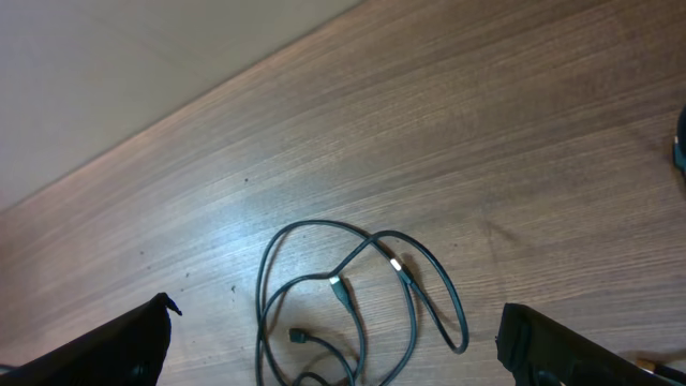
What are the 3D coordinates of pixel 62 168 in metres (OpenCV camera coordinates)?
(-0.515, -0.043, 0.640)

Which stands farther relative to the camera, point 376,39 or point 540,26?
point 376,39

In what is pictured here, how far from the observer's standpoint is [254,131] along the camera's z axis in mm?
483

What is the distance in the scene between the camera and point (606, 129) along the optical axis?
317 mm

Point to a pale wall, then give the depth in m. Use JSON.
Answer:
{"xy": [128, 64], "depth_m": 0.436}

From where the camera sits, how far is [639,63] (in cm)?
31.1

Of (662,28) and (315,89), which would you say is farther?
(315,89)

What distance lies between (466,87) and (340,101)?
0.487 ft

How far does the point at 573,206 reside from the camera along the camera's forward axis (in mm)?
321

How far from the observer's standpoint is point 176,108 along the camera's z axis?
550 millimetres

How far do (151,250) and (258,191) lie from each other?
0.221 meters

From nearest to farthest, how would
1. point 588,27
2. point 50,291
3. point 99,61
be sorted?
point 588,27 → point 99,61 → point 50,291

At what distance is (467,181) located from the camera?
0.362 meters

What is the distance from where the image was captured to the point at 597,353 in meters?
0.066

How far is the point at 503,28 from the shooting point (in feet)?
1.188

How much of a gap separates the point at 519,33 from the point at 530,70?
42mm

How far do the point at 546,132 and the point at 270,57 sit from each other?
35.6cm

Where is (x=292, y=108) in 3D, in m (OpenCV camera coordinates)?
(-0.063, -0.110, 0.461)
